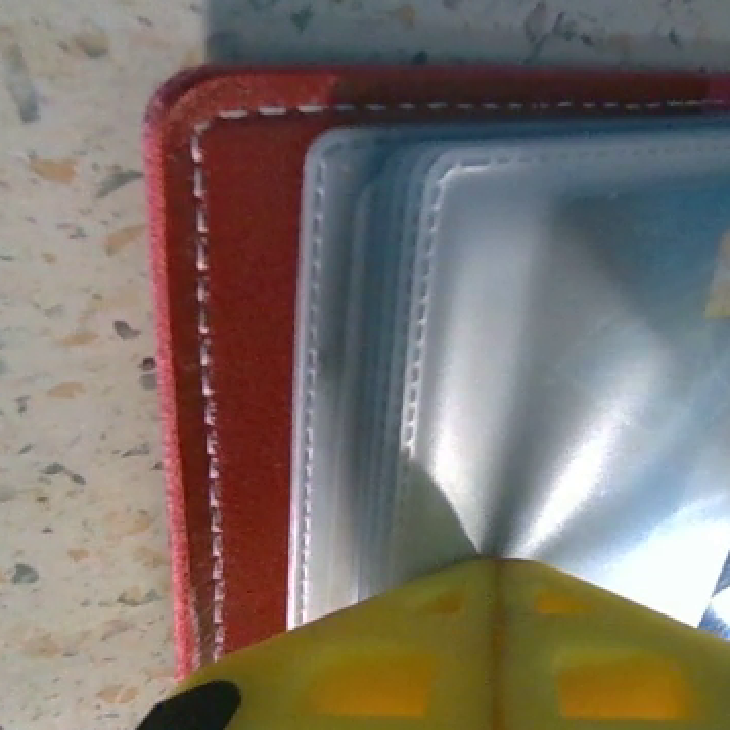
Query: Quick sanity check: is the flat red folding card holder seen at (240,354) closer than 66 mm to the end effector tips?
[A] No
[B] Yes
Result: B
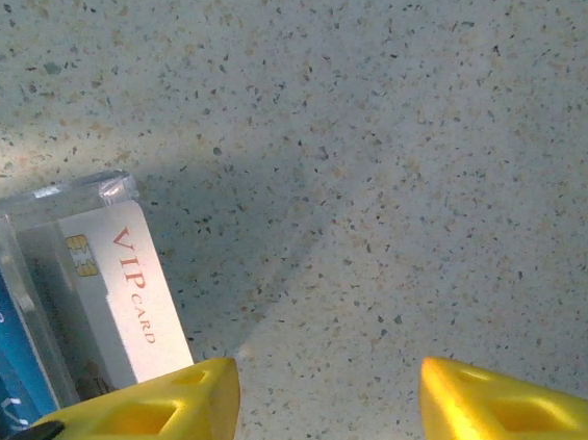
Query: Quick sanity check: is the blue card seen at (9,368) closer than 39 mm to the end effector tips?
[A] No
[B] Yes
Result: A
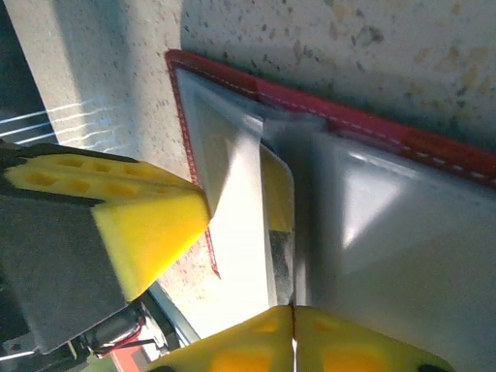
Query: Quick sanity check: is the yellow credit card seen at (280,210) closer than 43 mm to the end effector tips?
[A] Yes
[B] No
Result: A
